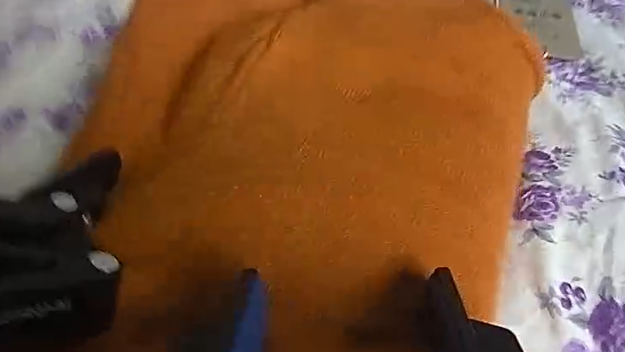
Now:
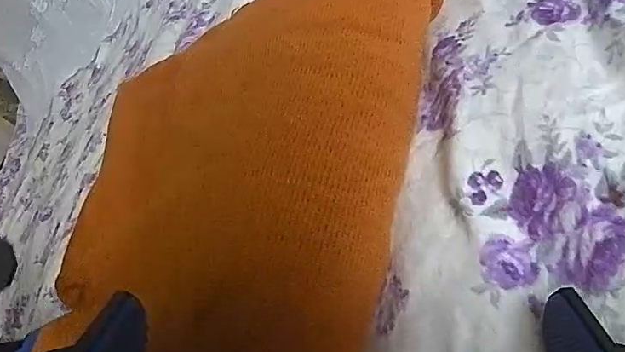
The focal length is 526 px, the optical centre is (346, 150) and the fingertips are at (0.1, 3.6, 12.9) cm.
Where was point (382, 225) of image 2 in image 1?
[491, 286]
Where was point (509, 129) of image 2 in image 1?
[598, 262]
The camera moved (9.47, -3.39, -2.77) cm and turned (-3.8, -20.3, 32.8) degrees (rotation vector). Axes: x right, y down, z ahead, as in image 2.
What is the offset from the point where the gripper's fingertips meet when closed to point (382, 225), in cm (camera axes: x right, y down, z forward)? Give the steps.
In image 1: (491, 286)
Lens distortion: small
With the camera's turn undone = (491, 286) rotated by (3.8, 20.3, -32.8) degrees = (766, 97)
Disparity in x = 766 − 382 = 384 px
Pixels from centre = 766 − 346 = 420 px
Depth = (focal length × move right − pixels from centre × move ahead) / disparity = (526 × 9.47 − 420 × (-2.77)) / 384 = (4981.22 − (-1163.4)) / 384 = 6144.62 / 384 = 16.0 cm
Right of the camera = (x − centre x) × depth / focal length = (382 − 346) × 16.0 / 526 = 1.1 cm
Down from the camera = (y − centre y) × depth / focal length = (225 − 150) × 16.0 / 526 = 2.3 cm
From the fingertips = (right, down, depth) − fingertips = (1.1, 2.3, 16.0) − (0.1, 3.6, 12.9) = (1.0, -1.3, 3.1) cm
If I closed now, would that point be between the fingertips? no
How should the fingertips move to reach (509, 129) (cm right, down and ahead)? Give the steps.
In image 1: (598, 262)
Lens distortion: too large to triangulate
Depth ≈ 15.5 cm
Right of the camera ≈ 5.0 cm
Down from the camera ≈ -0.7 cm
From the fingertips = (right, down, depth) − fingertips = (5.0, -0.7, 15.5) − (0.1, 3.6, 12.9) = (4.9, -4.3, 2.6) cm
If I closed now, would that point be between the fingertips? no
